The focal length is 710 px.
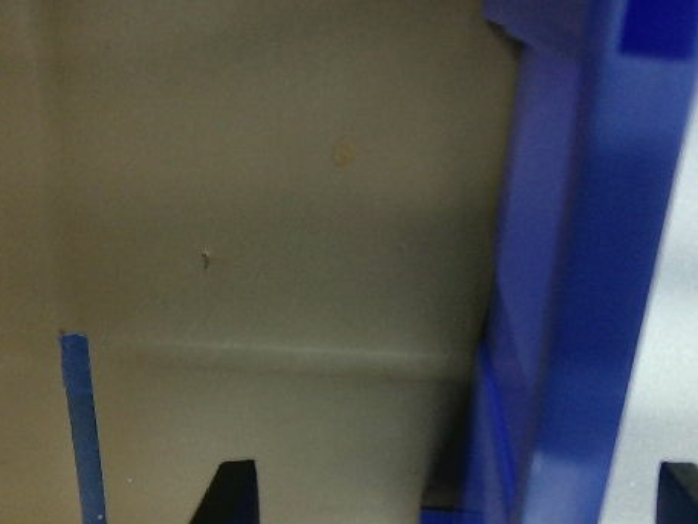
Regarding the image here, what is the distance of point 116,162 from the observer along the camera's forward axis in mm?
233

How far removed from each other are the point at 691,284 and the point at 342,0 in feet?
0.460

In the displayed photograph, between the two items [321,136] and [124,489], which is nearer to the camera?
[321,136]

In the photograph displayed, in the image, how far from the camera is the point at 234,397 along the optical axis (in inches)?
10.18

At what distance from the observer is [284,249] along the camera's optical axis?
0.784 ft

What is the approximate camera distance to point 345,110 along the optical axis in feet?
0.734

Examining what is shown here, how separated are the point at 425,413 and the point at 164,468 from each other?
0.331ft

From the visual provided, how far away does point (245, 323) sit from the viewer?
0.248 metres

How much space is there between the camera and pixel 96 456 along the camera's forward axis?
27.1cm

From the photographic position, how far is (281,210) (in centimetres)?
23.5

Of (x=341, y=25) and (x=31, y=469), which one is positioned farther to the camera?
(x=31, y=469)

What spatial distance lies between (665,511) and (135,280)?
182mm

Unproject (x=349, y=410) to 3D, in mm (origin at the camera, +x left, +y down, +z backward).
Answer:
(0, 54, -257)

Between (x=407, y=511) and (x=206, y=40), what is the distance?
18.3cm

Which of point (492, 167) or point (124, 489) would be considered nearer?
point (492, 167)

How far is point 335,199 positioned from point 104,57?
0.083 m

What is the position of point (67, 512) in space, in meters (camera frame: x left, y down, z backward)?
(0.109, 0.097, -0.281)

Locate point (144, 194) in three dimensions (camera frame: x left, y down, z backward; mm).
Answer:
(67, -22, -236)

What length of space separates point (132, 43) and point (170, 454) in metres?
0.147

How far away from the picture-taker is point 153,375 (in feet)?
0.845

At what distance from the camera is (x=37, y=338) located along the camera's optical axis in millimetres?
256
